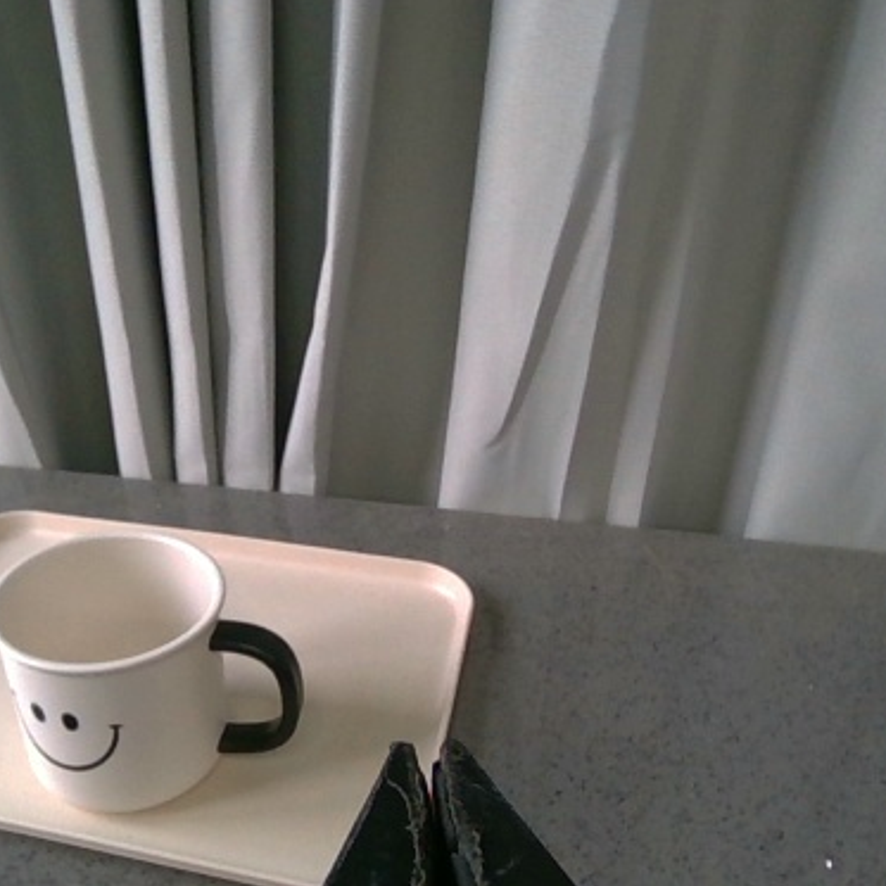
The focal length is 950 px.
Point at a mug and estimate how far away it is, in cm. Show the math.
Position in the image: (105, 628)
Endpoints: (105, 535), (189, 787)
Size in pixels = √((189 - 105)² + (787 - 535)²) = 266 px
True size ≈ 11.4 cm
Distance from the camera = focal length · true size / size in pixels = 950 · 11.4 / 266 = 40.7 cm
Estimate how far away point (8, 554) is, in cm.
56.5
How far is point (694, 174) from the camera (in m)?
0.46
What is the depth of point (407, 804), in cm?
8.6
